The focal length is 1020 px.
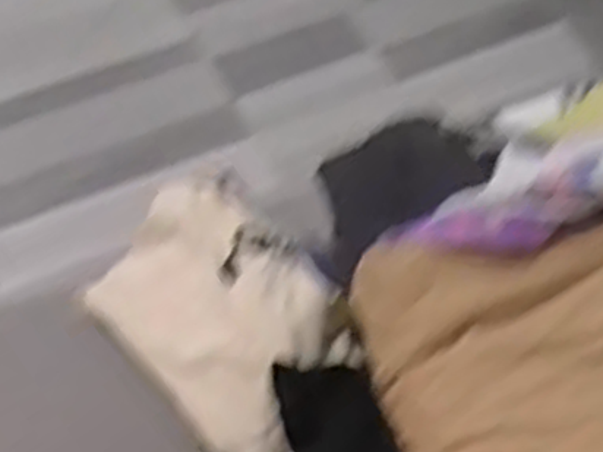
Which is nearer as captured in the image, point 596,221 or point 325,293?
point 596,221

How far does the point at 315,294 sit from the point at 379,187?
92 mm

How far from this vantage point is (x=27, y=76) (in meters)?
1.416

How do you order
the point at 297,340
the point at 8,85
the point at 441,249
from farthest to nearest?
the point at 8,85 → the point at 297,340 → the point at 441,249

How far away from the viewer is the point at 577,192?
1.801 feet

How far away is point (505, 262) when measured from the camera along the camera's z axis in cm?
54.1

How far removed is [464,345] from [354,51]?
1006 mm

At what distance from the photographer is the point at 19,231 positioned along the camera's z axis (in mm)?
1268

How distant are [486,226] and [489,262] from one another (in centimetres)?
2.0

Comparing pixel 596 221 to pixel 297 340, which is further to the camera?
pixel 297 340

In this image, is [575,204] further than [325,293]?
No

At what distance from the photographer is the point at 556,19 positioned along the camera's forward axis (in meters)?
1.556

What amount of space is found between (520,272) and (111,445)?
341 millimetres

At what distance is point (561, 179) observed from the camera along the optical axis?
0.545m

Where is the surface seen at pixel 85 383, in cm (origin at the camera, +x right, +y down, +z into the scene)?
(-16.1, 11.8, 75.4)

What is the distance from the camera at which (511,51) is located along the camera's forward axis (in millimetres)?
1529

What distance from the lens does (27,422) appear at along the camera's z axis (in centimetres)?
74.9

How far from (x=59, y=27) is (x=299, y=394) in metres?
0.953

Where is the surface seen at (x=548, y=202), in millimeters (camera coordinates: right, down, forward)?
(130, -12, 543)

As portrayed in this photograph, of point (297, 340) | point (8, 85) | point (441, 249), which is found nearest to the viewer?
point (441, 249)

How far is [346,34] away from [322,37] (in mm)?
34

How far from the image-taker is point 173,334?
740mm

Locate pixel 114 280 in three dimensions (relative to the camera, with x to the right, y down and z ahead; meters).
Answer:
(-0.143, 0.042, 0.781)
